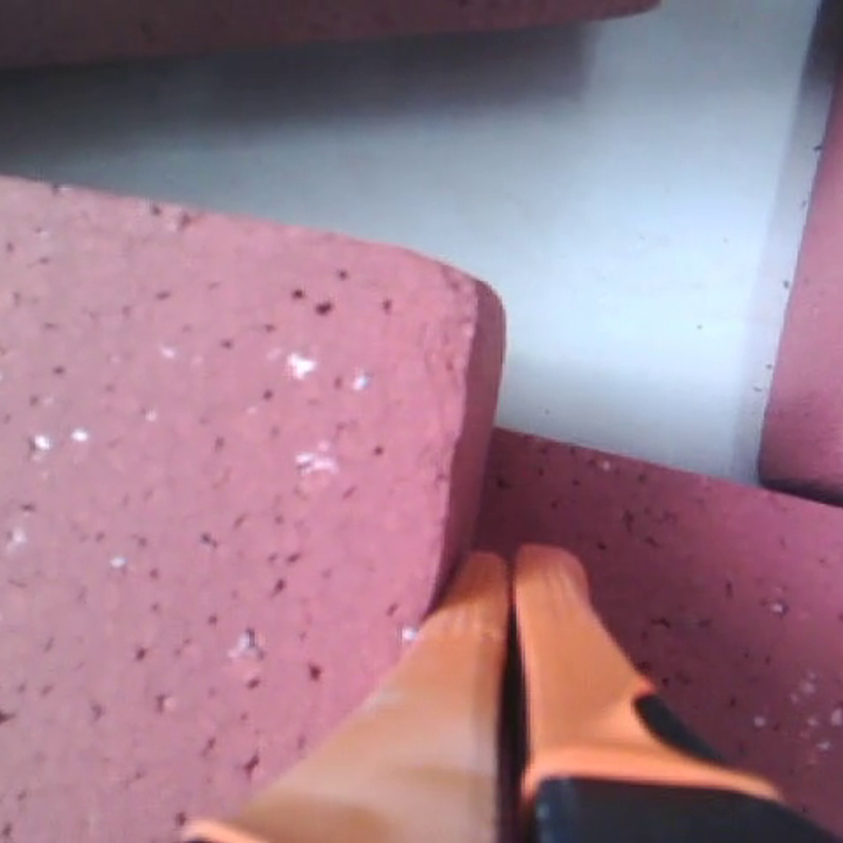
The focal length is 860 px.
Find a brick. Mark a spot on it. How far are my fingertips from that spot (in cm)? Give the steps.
Where the fingertips would meet: pixel (514, 614), depth: about 12.0 cm
Brick: pixel (227, 417), depth: about 10.1 cm
Ahead = object depth - fingertip depth = 10.1 - 12.0 = -1.9 cm
Right of the fingertips: about -3.3 cm
Down from the fingertips: about -2.8 cm
Total distance = sqrt(ahead^2 + right^2 + down^2) = sqrt((-1.9)^2 + (-3.3)^2 + (-2.8)^2) = 4.7 cm
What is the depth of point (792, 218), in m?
0.202
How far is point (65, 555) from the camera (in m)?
0.100
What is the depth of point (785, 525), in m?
0.147
